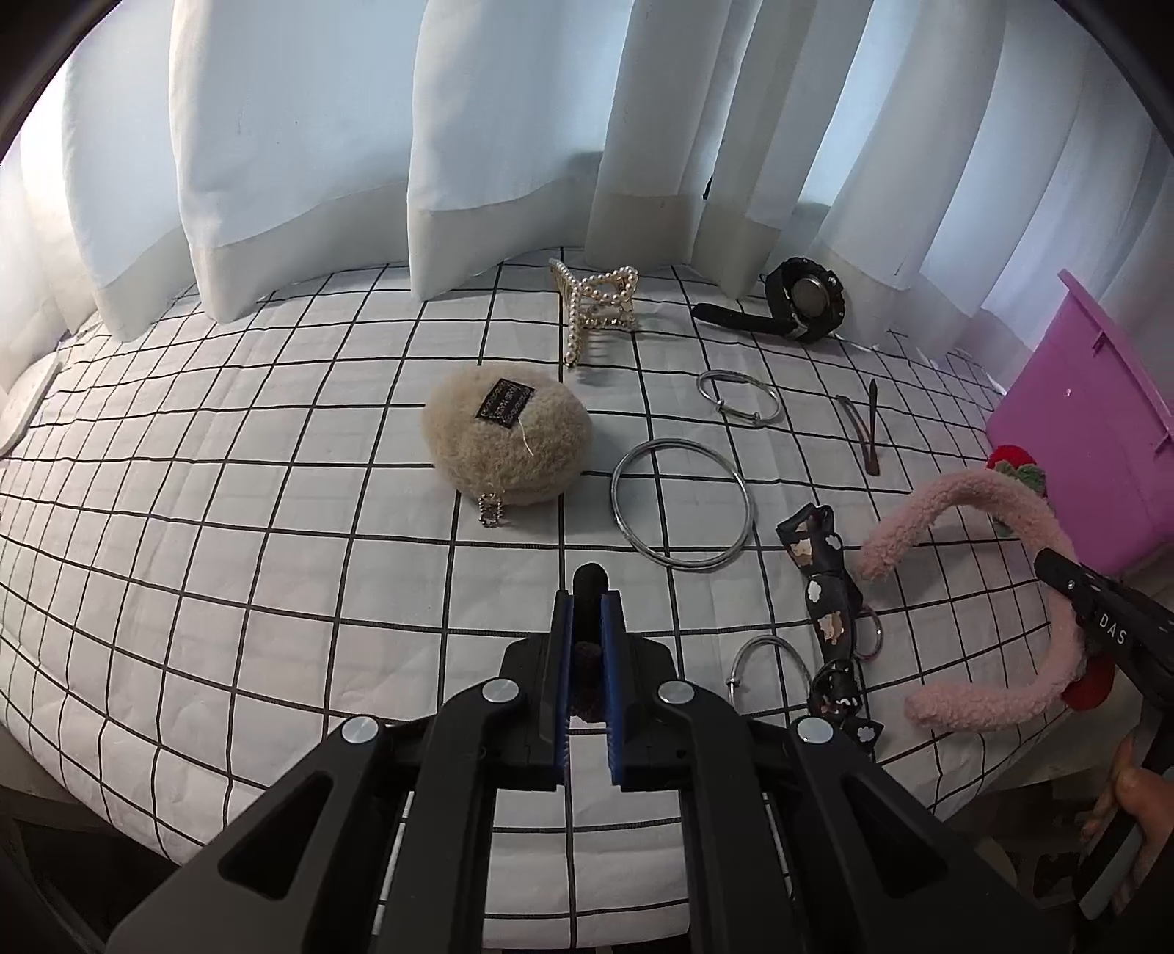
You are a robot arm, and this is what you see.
how wide the fuzzy beige pouch is, in cm?
Close to 6.8 centimeters.
Distance of the fuzzy beige pouch from the lens, in cm?
Looks like 17.1 centimeters.
How far is it from the bedspread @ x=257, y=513 over to the fuzzy beige pouch @ x=507, y=439, in cm?
Somewhere around 13.3 centimeters.
